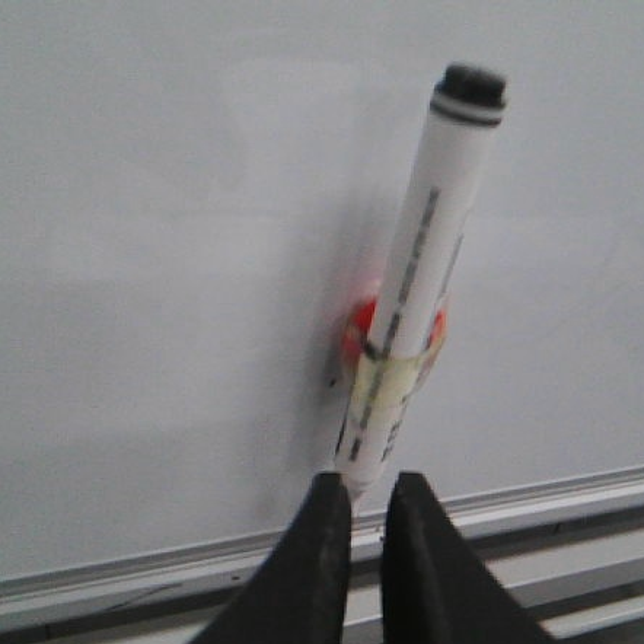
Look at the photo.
[INFO] TCP correction for the marker pen @ 408,306: Right: 0.010 m; up: 0.017 m.
[INFO] forward distance from the fingertips along the gripper's axis to the marker pen @ 408,306: 0.059 m.
